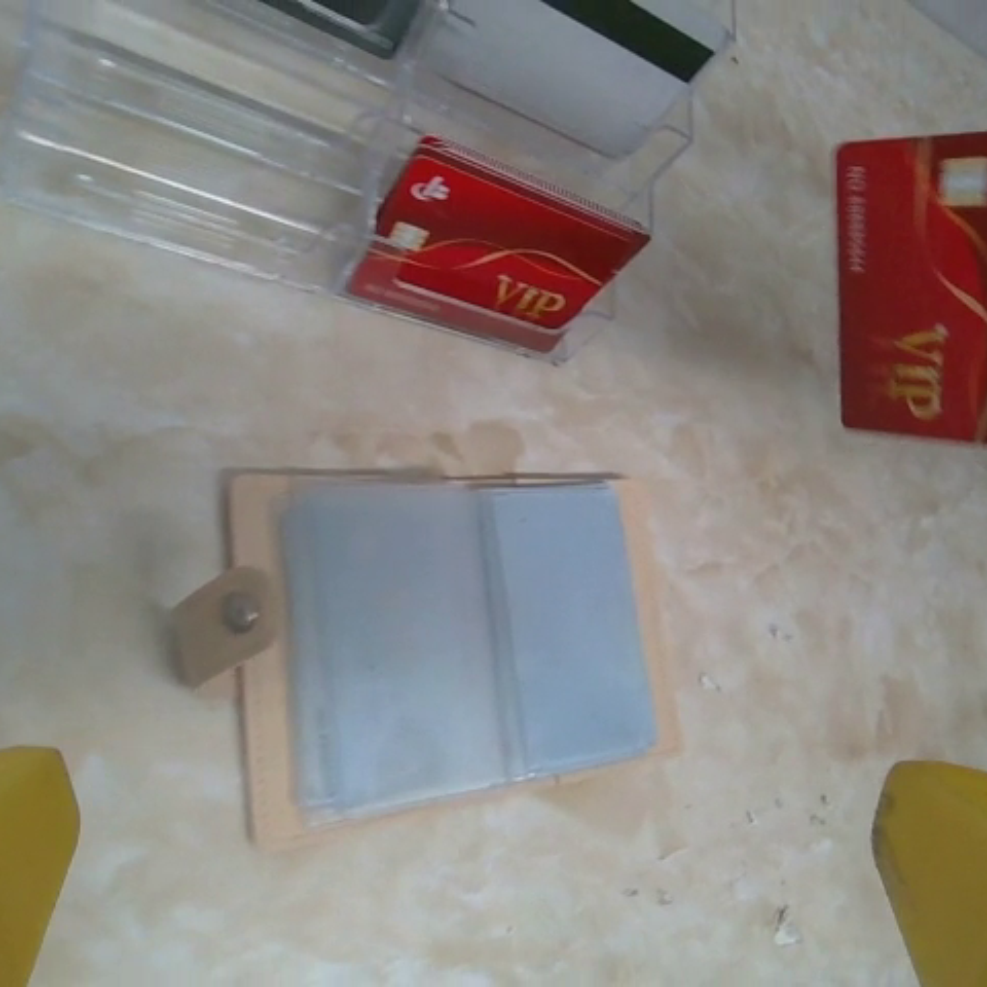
Gripper-to-credit card @ x=957, y=278 alignment offset, please. (Unit: mm) Number only. Use signs: + is left and down. (-111, -37)
what's the forward distance to the credit card @ x=957, y=278 from the fingertips along the gripper's pointing direction
(Unit: mm) Number only. 121
